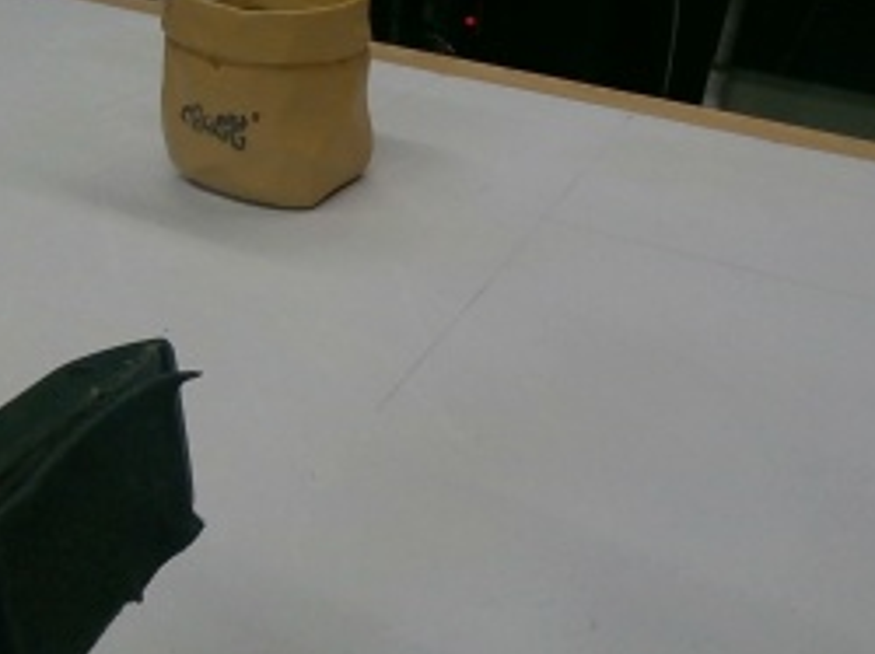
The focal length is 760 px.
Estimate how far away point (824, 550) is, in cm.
18.4
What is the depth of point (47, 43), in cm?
45.9
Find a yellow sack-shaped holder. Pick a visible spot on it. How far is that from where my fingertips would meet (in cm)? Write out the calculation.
Where the fingertips would meet: pixel (555, 390), depth ≈ 11.2 cm
Yellow sack-shaped holder: pixel (267, 127), depth ≈ 28.5 cm
Forward = object depth − fingertip depth = 28.5 − 11.2 = 17.3 cm
Right of the fingertips ≈ -9.4 cm
Down from the fingertips ≈ -8.8 cm
Total distance = √(forward² + right² + down²) = √(17.3² + (-9.4)² + (-8.8)²) = 21.6 cm
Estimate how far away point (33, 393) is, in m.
0.073
